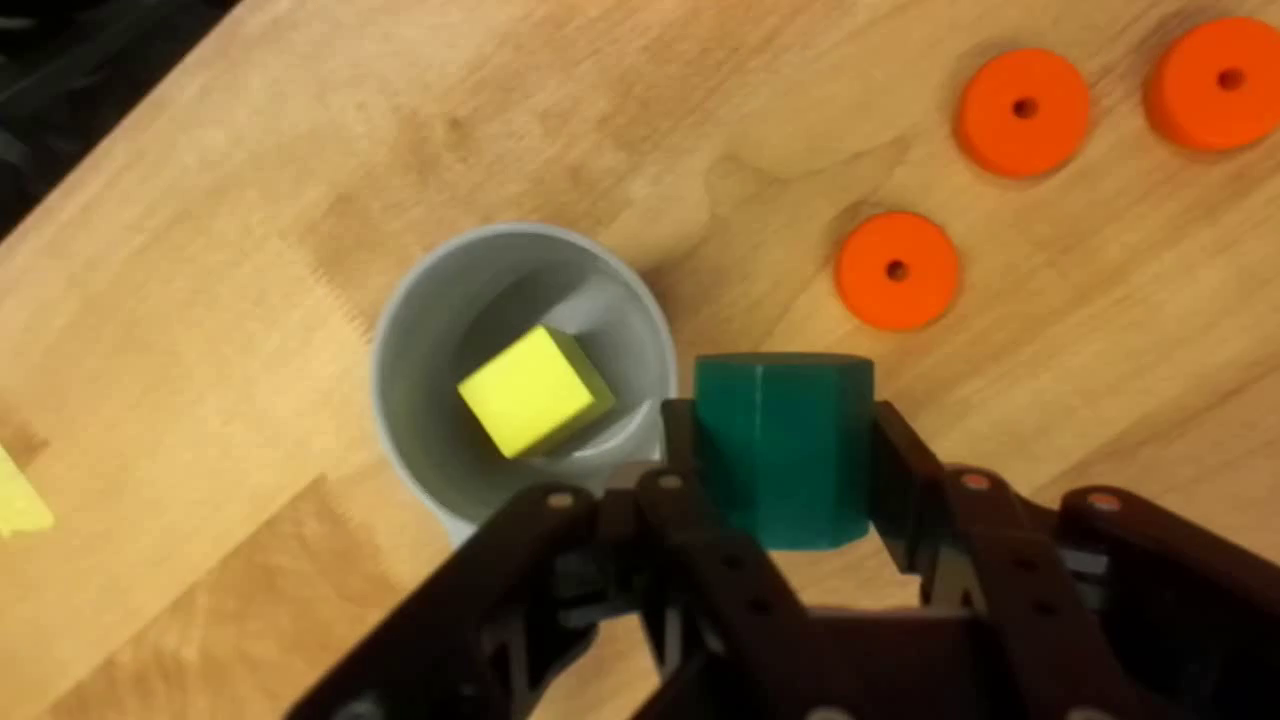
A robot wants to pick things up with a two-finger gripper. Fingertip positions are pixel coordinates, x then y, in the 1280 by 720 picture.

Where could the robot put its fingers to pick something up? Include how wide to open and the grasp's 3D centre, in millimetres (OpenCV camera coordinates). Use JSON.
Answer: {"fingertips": [[867, 183], [913, 359]], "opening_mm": 58, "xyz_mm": [79, -30, 235]}

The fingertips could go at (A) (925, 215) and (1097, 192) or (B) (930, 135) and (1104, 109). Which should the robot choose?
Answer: B

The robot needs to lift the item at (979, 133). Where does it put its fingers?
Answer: [[956, 41], [1071, 196]]

